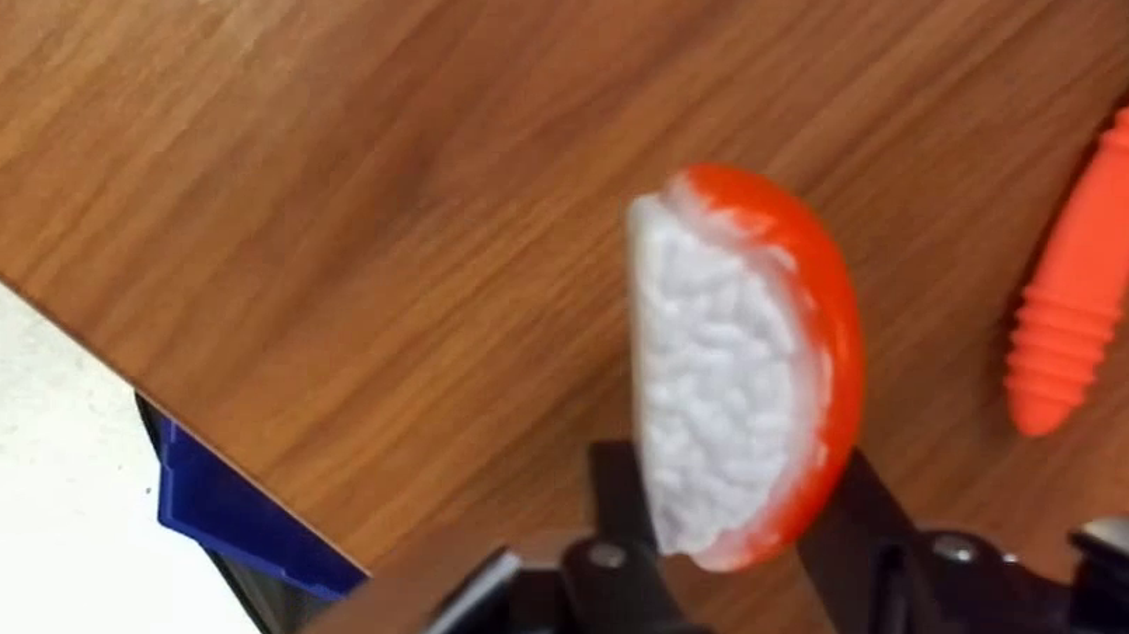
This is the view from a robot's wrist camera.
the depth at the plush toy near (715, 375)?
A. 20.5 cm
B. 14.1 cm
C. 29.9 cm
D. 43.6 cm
B
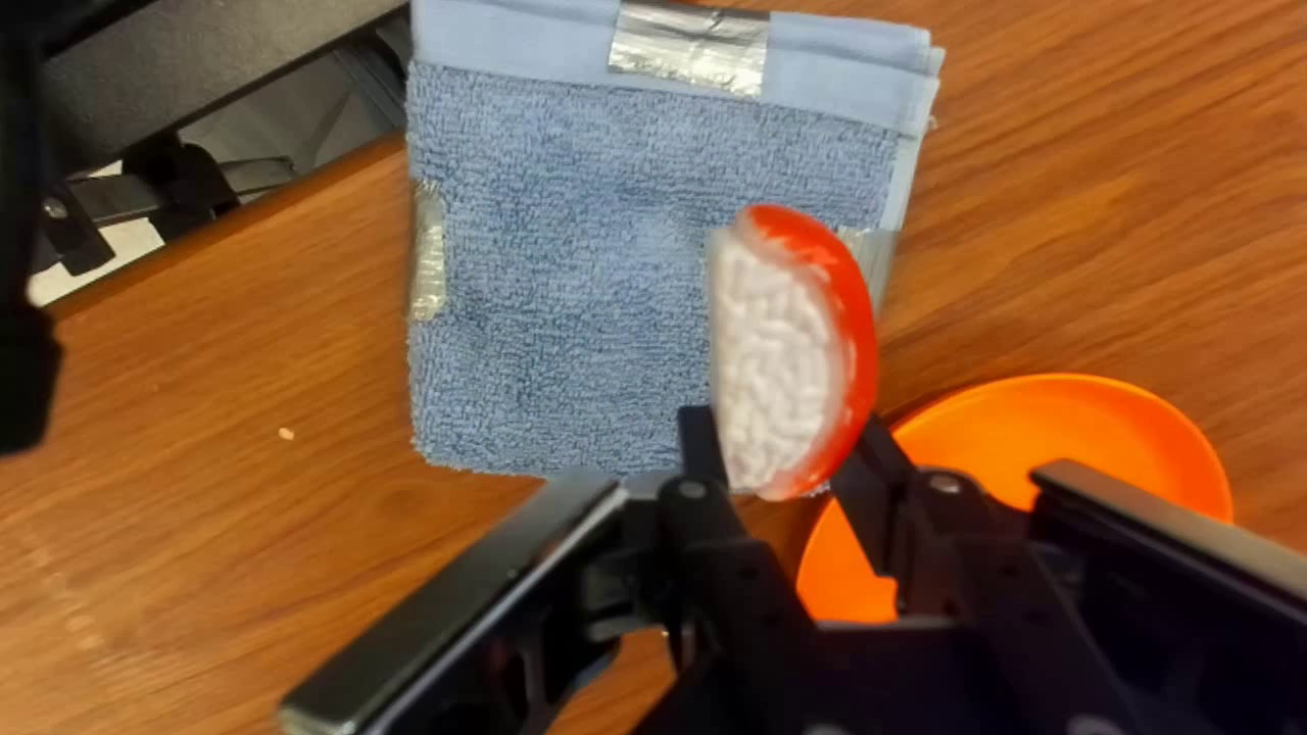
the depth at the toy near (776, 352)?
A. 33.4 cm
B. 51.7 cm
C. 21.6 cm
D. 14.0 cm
D
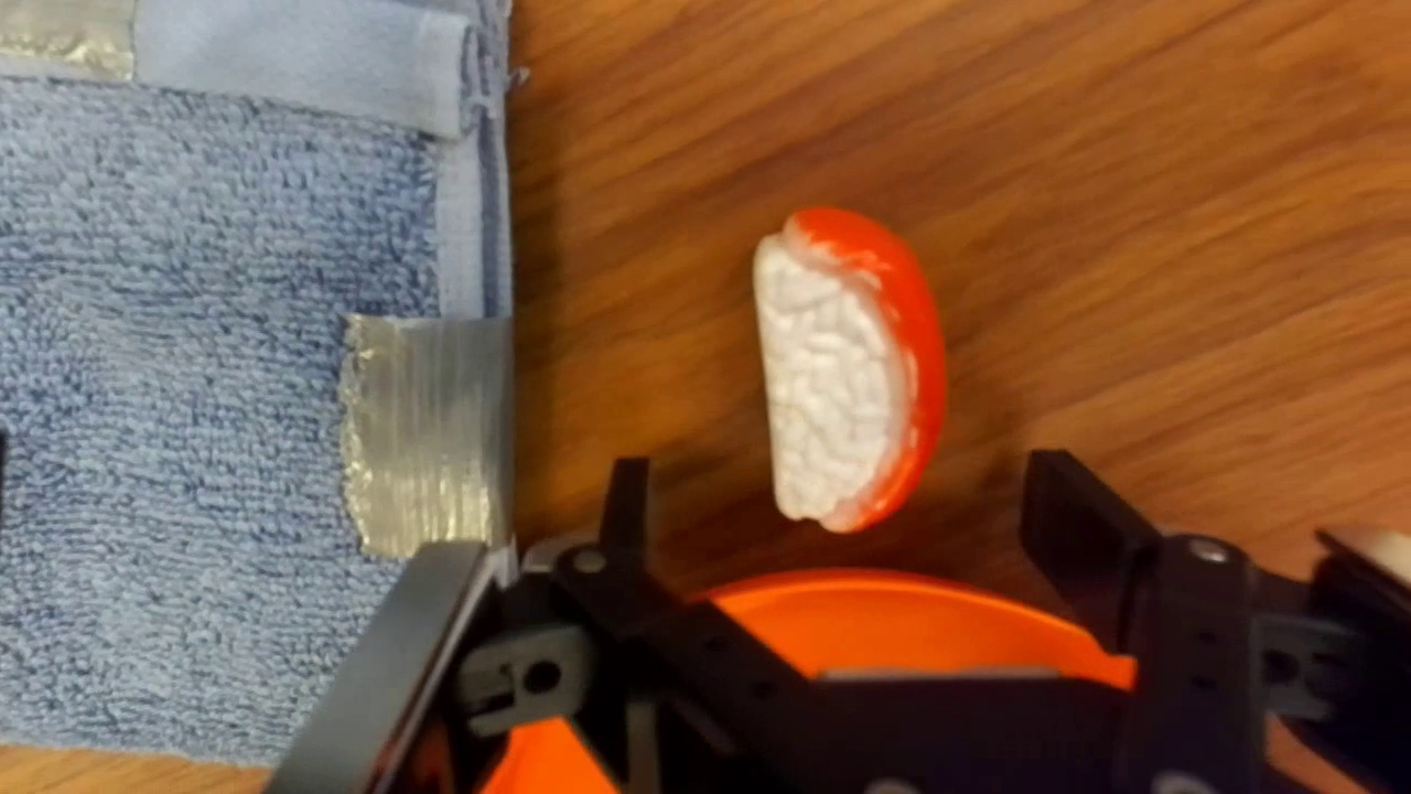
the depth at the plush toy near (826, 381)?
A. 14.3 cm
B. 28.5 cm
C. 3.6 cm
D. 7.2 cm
A
